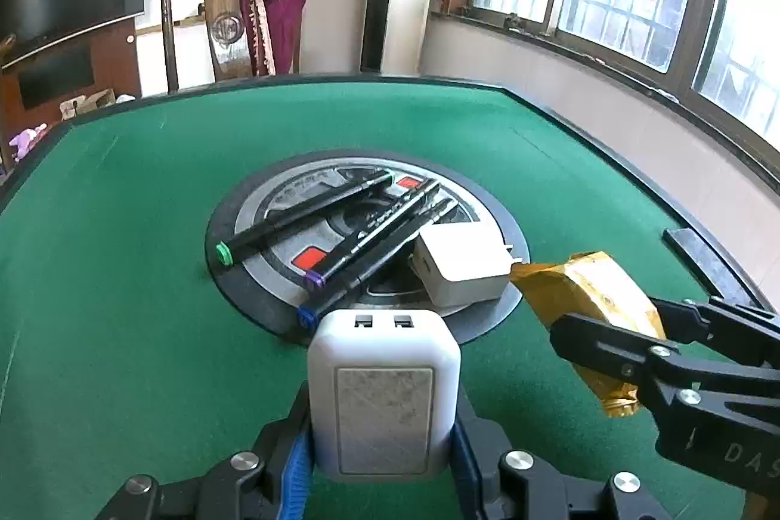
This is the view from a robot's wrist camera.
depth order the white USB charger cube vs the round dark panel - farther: the round dark panel
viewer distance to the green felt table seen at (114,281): 19 cm
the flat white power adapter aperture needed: 6 cm
